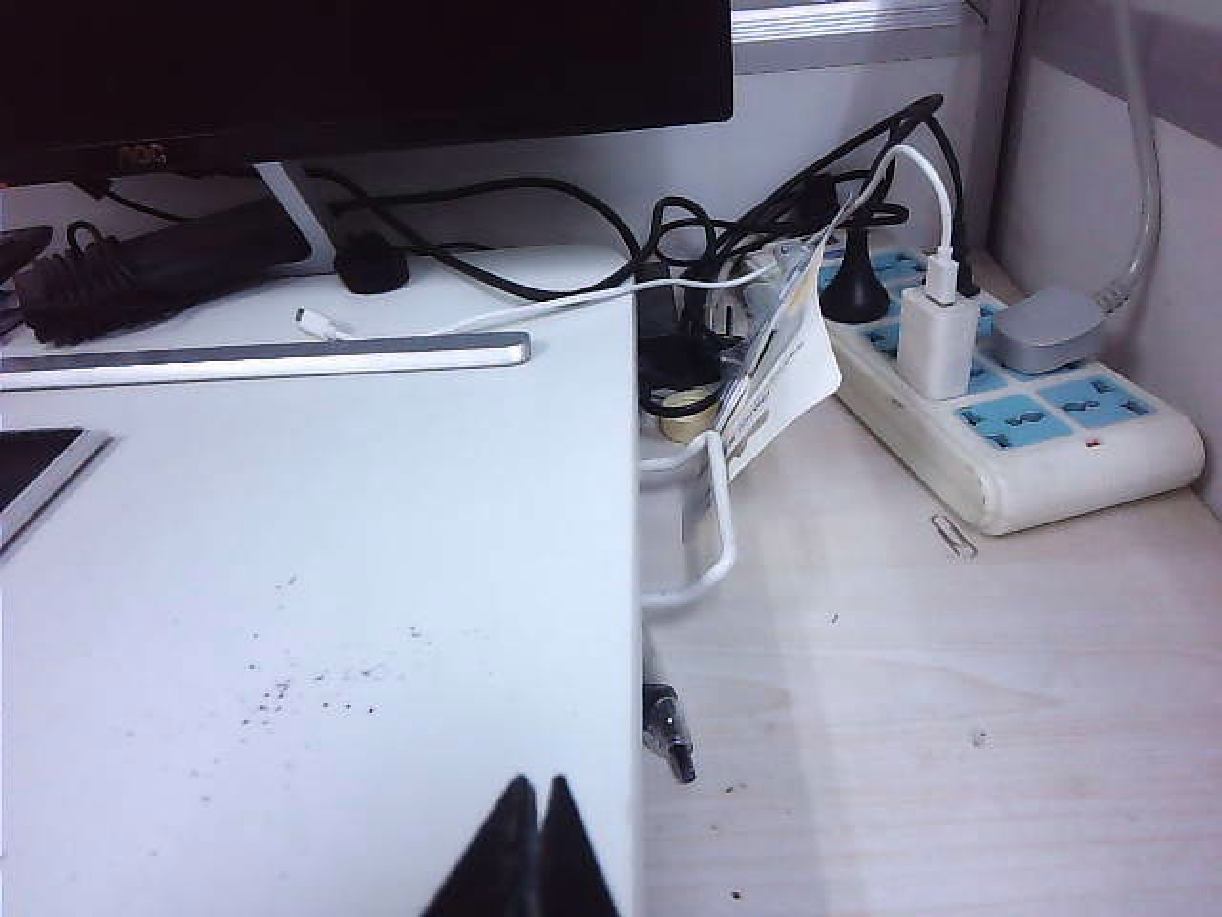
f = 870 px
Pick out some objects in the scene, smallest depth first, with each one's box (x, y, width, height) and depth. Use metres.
white power strip: [827, 248, 378, 287], 0.337 m
white charging cable: [432, 145, 525, 189], 0.351 m
white USB charger: [897, 246, 81, 153], 0.358 m
gray power plug: [993, 287, 113, 87], 0.376 m
black computer monitor: [0, 0, 731, 183], 0.385 m
tape roll: [659, 386, 61, 59], 0.400 m
black cable: [638, 384, 86, 34], 0.409 m
white charging cable: [294, 308, 63, 34], 0.422 m
black power plug: [819, 227, 71, 98], 0.443 m
black cable: [684, 94, 290, 235], 0.537 m
black cable: [307, 168, 409, 134], 0.553 m

